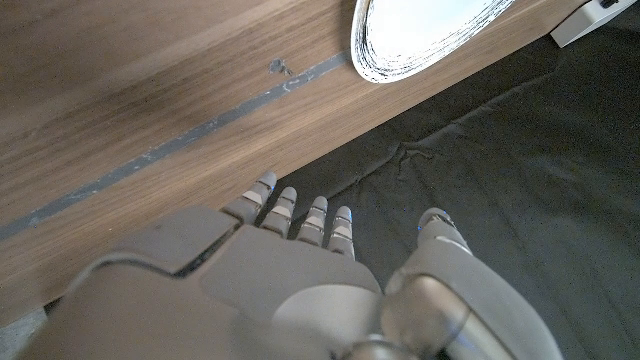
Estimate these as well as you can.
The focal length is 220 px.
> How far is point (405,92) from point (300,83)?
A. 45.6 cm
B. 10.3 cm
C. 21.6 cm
C
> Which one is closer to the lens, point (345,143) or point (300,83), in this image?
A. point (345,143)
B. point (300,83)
B
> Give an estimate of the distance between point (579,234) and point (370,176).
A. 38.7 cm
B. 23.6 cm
A
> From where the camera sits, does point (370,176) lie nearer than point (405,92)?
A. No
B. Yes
A
